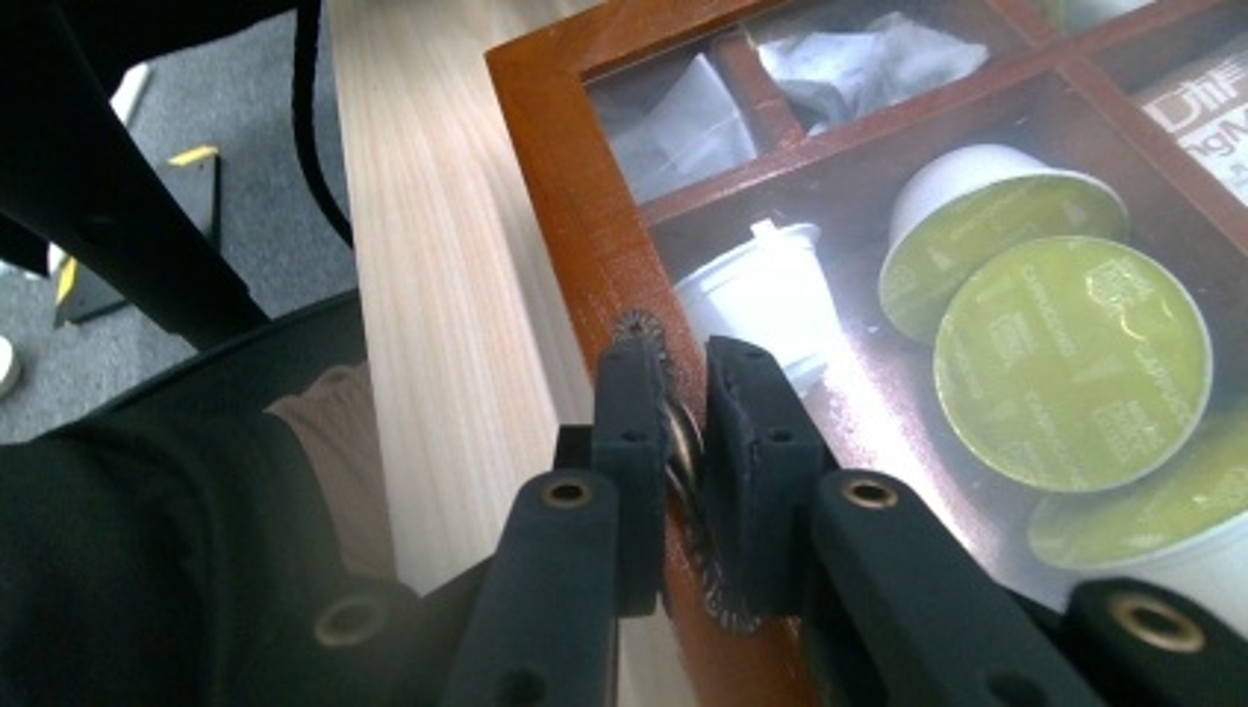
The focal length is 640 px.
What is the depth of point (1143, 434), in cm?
11.8
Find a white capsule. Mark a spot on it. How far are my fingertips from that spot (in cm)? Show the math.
Where the fingertips would meet: pixel (673, 390), depth ≈ 11.2 cm
White capsule: pixel (757, 290), depth ≈ 14.5 cm
Ahead = object depth − fingertip depth = 14.5 − 11.2 = 3.3 cm
Right of the fingertips ≈ 2.2 cm
Down from the fingertips ≈ -2.1 cm
Distance = √(ahead² + right² + down²) = √(3.3² + 2.2² + (-2.1)²) = 4.5 cm
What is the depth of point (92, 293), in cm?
126.6
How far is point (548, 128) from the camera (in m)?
0.16
